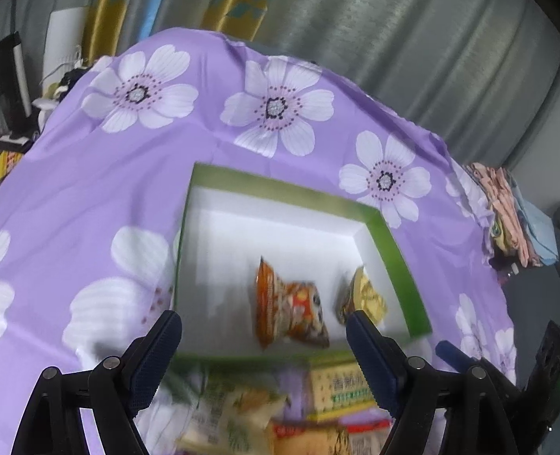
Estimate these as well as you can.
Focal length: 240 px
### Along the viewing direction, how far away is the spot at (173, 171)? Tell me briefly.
31.3 cm, roughly.

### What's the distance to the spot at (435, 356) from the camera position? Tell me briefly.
I'd estimate 28.7 cm.

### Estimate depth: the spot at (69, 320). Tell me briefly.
That's 14.0 cm.

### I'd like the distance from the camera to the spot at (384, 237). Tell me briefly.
About 32.5 cm.

